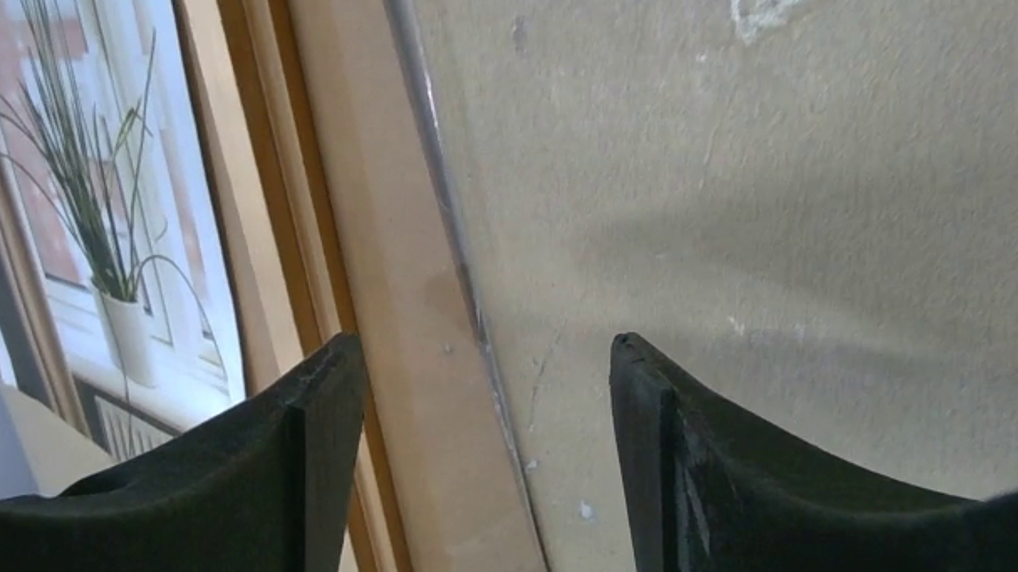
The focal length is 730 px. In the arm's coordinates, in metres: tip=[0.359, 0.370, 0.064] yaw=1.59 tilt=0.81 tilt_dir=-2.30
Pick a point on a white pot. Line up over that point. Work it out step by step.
White pot: pixel (123, 316)
Where the gripper would land: (602, 278)
Error right in the image ~ -0.247 m
Error up in the image ~ -0.076 m
Image right, in the arm's axes = (cos(yaw), sin(yaw)) = (cos(1.59), sin(1.59)) = (-0.019, 1.000)
Image up, in the arm's axes = (-sin(yaw), cos(yaw)) = (-1.000, -0.019)
Move = error right * image right + error up * image up = -0.247 * (-0.019, 1.000) + (-0.076) * (-1.000, -0.019) = (0.081, -0.246) m
Target = tip + move = (0.359, 0.370) + (0.081, -0.246) = (0.440, 0.124) m
Distance to move = sqrt(0.081**2 + (-0.246)**2) = 0.259 m
Lined up to begin with (within 0.02 m)? 0.259 >= 0.02, so no
